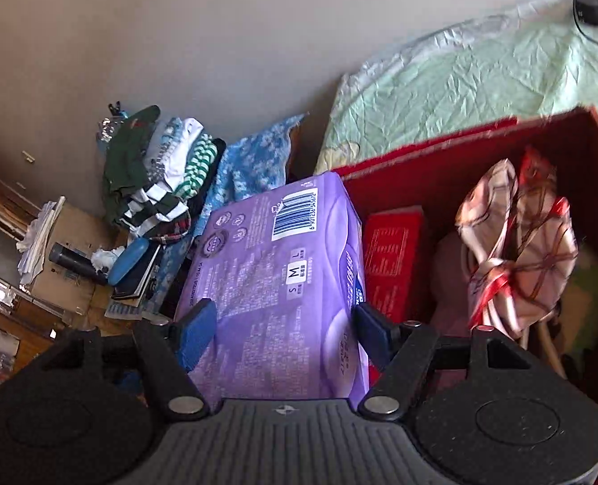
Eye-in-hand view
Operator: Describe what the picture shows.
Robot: A black gripper with blue pads holds a purple plastic-wrapped package beside an open red box of items, with folded fabrics and other belongings in the room behind.
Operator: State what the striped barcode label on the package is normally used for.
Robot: Scanning to identify the product
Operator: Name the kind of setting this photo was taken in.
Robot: A cluttered indoor room
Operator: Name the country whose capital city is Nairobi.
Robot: Kenya
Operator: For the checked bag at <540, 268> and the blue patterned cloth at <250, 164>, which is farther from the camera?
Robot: the blue patterned cloth
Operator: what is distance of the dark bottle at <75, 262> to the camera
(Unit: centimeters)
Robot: 79.8 cm
